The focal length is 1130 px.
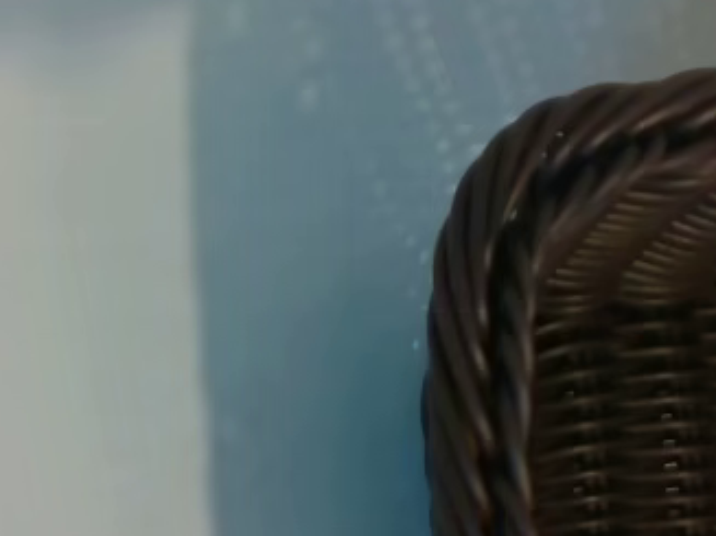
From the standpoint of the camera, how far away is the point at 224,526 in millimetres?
163

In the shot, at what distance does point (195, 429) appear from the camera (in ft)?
0.529

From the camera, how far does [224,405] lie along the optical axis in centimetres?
16.2

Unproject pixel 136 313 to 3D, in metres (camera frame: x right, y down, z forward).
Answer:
(-0.031, 0.006, 0.158)

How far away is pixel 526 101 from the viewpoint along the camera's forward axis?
17.2cm

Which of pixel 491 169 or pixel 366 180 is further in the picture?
pixel 366 180

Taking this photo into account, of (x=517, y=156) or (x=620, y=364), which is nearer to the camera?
(x=517, y=156)

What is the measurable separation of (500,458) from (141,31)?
0.254 ft

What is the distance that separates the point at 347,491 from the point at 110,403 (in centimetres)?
3.8

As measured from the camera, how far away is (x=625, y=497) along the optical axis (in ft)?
0.549

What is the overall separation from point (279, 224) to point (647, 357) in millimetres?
57

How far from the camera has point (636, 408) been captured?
6.58 inches

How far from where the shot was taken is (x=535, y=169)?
0.125 m

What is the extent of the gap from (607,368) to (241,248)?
5.6 centimetres

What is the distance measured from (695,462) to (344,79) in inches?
3.01

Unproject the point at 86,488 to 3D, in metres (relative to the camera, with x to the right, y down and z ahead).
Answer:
(-0.038, 0.031, 0.157)

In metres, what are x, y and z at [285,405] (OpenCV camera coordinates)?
(-0.011, 0.020, 0.165)

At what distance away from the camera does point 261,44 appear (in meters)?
0.161

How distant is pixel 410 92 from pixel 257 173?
0.026m

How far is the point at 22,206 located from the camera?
0.502ft
